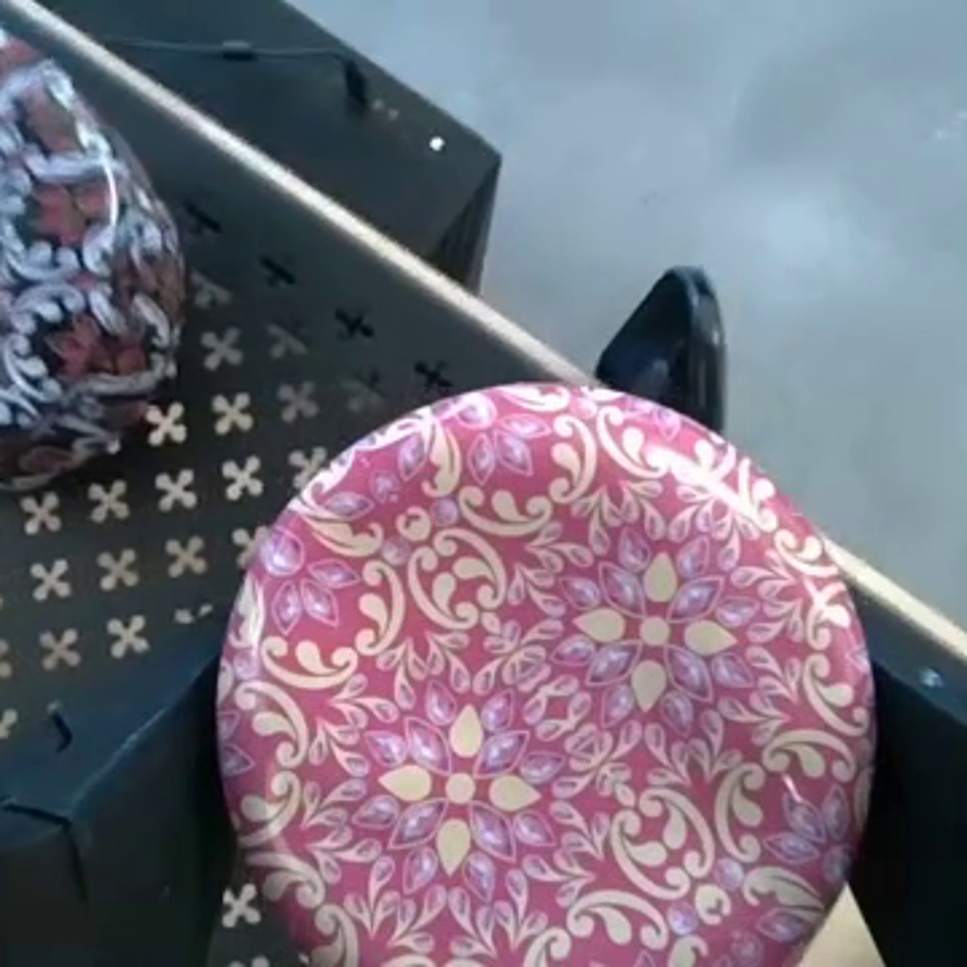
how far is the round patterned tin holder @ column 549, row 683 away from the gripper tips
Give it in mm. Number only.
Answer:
28
